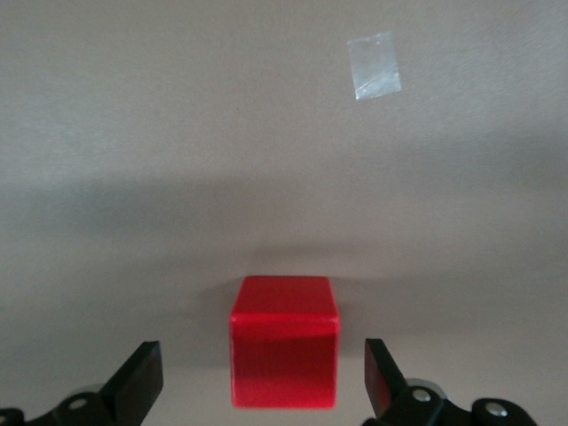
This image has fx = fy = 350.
To point the jaws dead-on at the red block at pixel x=284, y=341, how much should they move horizontally and vertically in the tool frame, in cm? Round it. Right 1cm, then up 1cm
